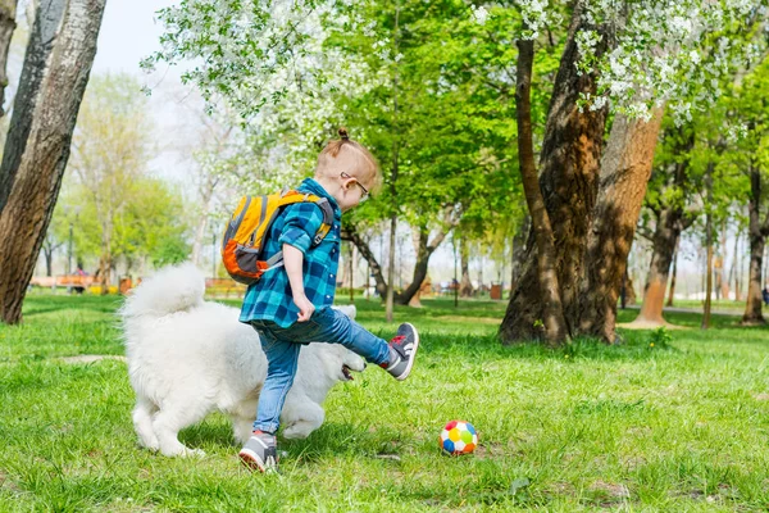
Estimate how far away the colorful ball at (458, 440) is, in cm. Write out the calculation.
Edge pixels: (438, 438), (478, 438)
True size ≈ 22.9 cm
Size in the image = 478 − 438 = 40 px
Focal length ≈ 810 px
Distance from the camera = focal length × true size / size in the image = 810 × 22.9 / 40 = 463.7 cm
